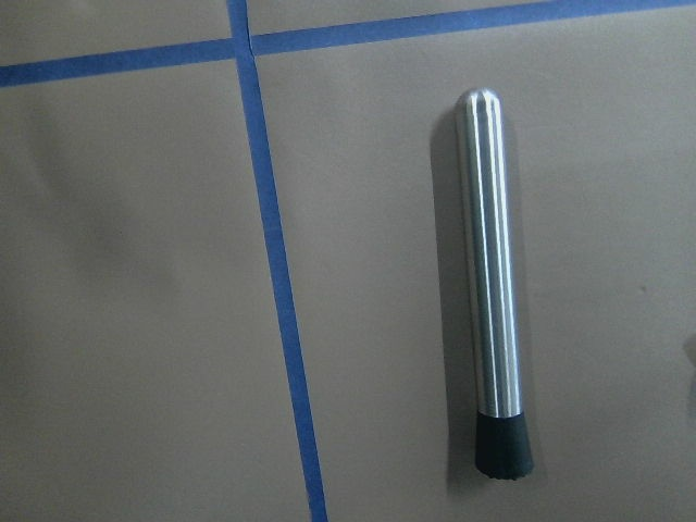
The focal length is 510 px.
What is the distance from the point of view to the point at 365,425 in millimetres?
292

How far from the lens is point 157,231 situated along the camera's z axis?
0.27m

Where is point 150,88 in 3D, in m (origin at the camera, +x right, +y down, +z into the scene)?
(-0.100, -0.088, 0.255)

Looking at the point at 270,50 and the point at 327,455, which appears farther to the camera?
the point at 327,455

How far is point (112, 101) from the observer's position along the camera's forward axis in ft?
0.83

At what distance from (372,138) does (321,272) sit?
77mm

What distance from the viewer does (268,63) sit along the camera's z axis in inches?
10.15

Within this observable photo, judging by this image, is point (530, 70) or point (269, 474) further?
point (269, 474)

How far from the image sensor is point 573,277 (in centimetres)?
28.9

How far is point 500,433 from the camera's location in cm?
27.6

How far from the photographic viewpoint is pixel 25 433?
0.28 metres

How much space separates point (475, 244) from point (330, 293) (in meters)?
0.08

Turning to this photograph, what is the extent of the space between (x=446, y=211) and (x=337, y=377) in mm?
111

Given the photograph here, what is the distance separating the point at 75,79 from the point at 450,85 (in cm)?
19.1

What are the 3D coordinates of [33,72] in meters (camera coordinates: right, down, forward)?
(-0.156, -0.095, 0.249)

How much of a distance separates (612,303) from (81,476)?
318 mm

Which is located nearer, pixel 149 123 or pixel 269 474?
pixel 149 123

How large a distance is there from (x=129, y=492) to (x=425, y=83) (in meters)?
0.28

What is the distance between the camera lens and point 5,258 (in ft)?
0.86

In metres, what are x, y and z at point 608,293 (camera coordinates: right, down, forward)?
(0.150, 0.017, 0.292)

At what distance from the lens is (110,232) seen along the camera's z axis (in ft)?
0.87
